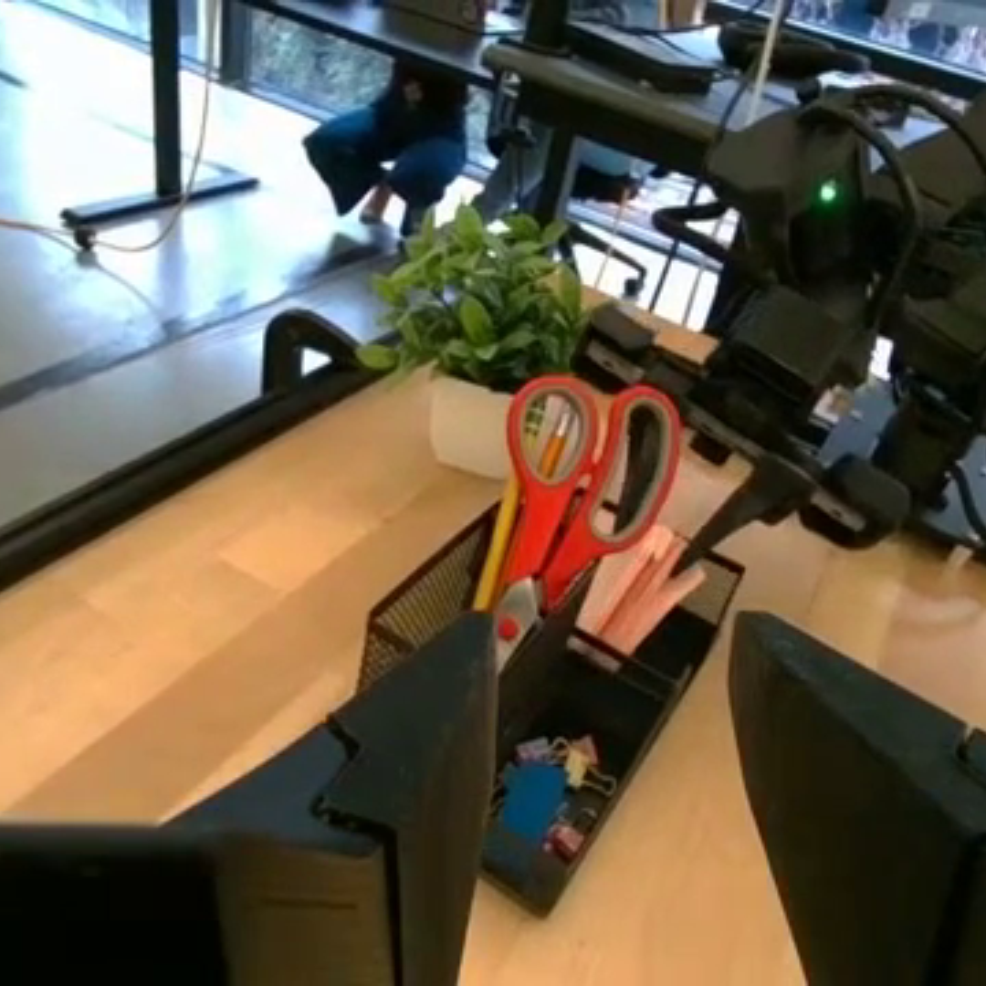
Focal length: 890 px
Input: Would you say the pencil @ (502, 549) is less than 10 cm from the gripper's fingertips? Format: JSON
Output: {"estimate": false}
